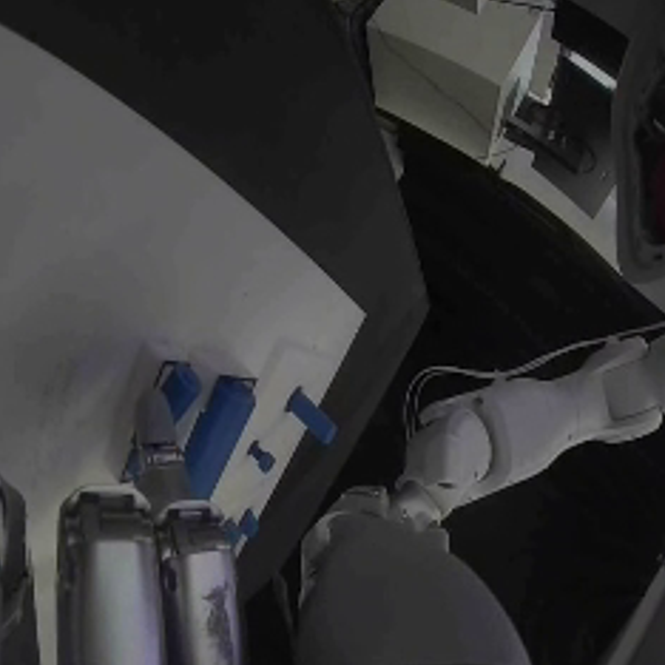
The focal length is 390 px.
Q: Which of the two, the surface at column 137, row 279 or the board at pixel column 4, row 262, is further from the camera?
A) the surface at column 137, row 279
B) the board at pixel column 4, row 262
A: A
Q: i need the depth for the surface at column 453, row 80
A) 136.7cm
B) 85.2cm
A: A
Q: Camera-to-surface at column 464, row 200 range?
A) 139.1cm
B) 84.5cm
A: A
